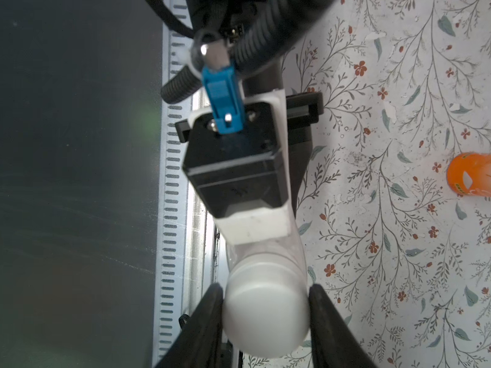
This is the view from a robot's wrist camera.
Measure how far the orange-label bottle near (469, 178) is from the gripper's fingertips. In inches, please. 13.1
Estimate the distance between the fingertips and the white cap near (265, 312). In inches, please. 0.5
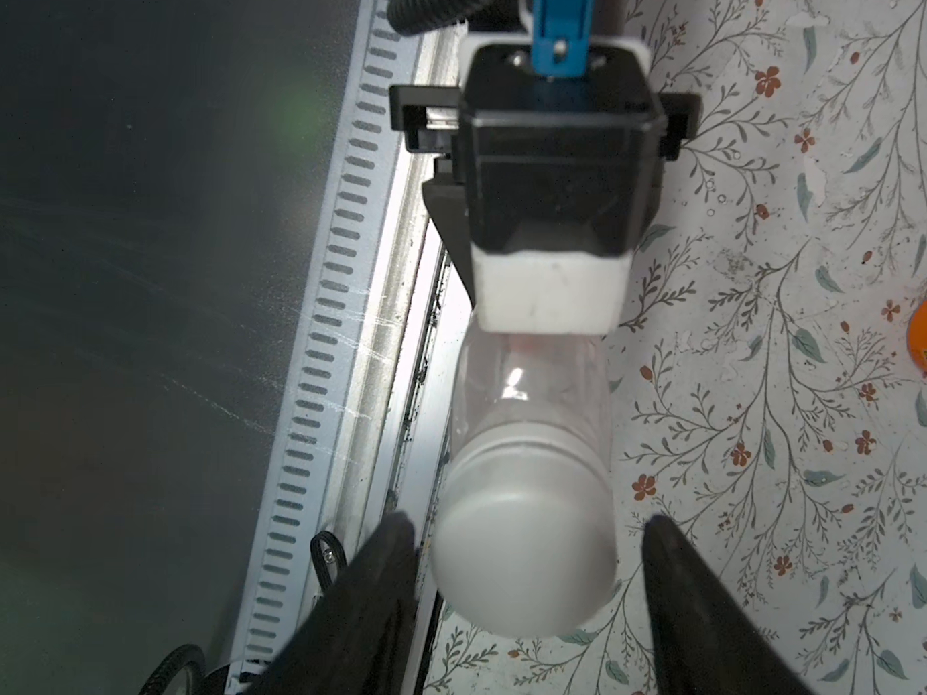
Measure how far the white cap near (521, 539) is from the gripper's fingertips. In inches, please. 0.4
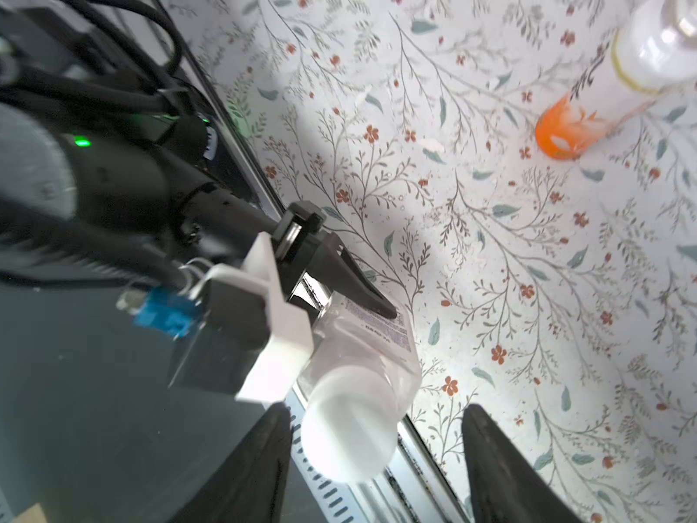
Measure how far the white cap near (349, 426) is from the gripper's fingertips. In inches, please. 1.0
